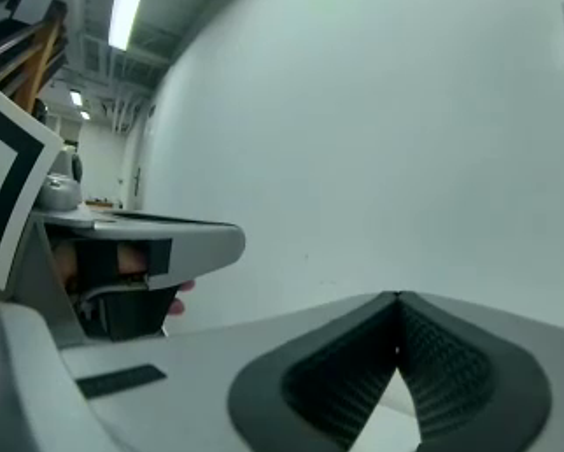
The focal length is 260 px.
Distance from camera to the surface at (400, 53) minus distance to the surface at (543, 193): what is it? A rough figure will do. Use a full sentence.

Relative to the surface at (543, 193), the surface at (400, 53) is further back by 164 millimeters.

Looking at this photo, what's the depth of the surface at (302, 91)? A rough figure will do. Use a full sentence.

The distance from the camera to the surface at (302, 91) is 610 millimeters.

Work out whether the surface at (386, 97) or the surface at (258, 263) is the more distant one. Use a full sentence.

Between the surface at (386, 97) and the surface at (258, 263), the greater distance from the camera belongs to the surface at (258, 263).

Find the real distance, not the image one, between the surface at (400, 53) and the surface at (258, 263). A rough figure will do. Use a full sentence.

As the crow flies, the surface at (400, 53) to the surface at (258, 263) is 609 millimeters.

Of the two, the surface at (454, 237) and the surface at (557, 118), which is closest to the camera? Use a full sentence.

Between the surface at (454, 237) and the surface at (557, 118), the one more in the foreground is the surface at (557, 118).

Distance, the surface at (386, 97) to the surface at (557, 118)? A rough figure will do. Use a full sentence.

Measured in 3D, the distance from the surface at (386, 97) to the surface at (557, 118) is 286 millimeters.

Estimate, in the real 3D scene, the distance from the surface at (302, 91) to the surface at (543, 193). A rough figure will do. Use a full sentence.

The real-world distance between the surface at (302, 91) and the surface at (543, 193) is approximately 570 millimeters.

